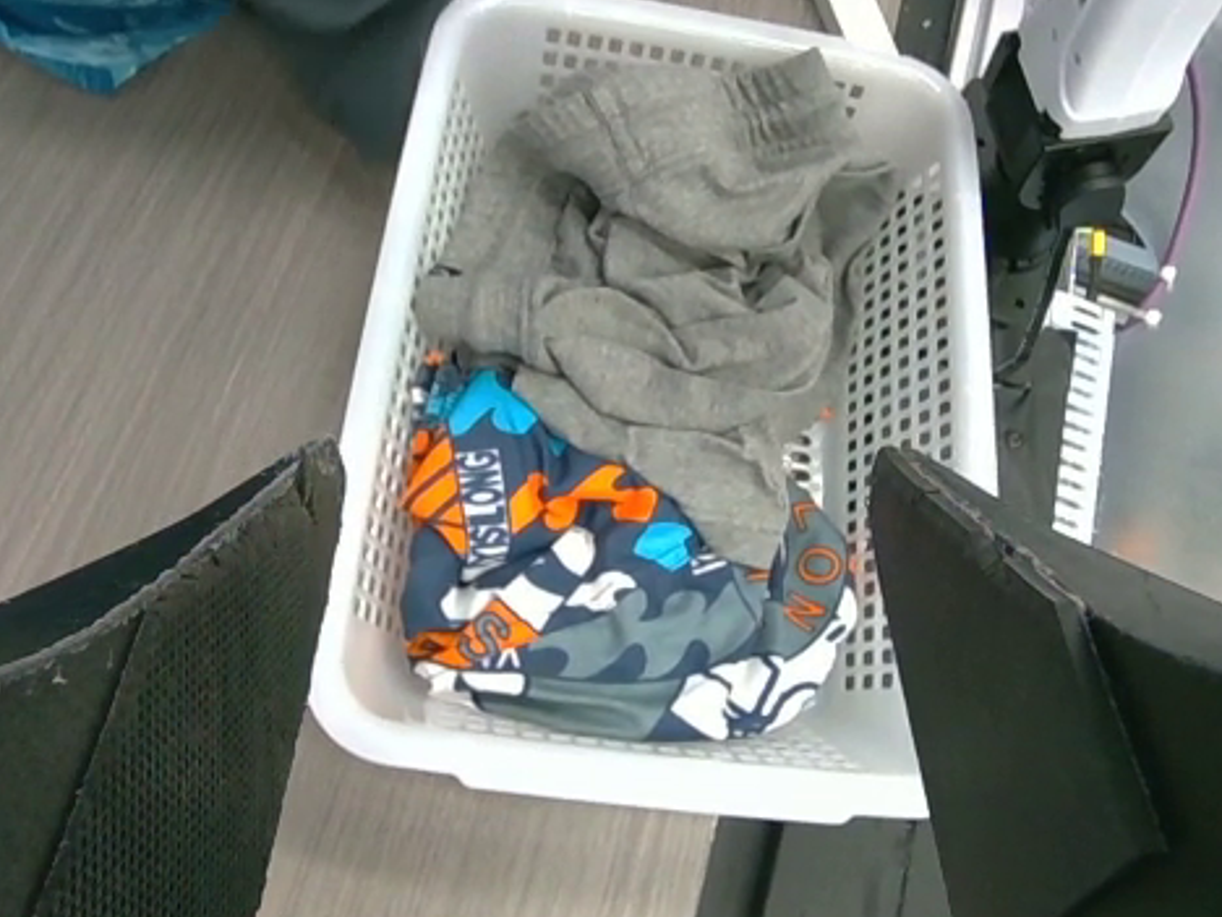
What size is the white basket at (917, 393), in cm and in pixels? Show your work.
Real size ≈ 26.5 cm
Opposite edges: (359, 356), (992, 475)
Size in pixels = √((992 − 359)² + (475 − 356)²) = 644 px
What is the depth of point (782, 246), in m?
0.460
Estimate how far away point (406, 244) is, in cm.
42.6
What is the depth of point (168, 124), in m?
0.549
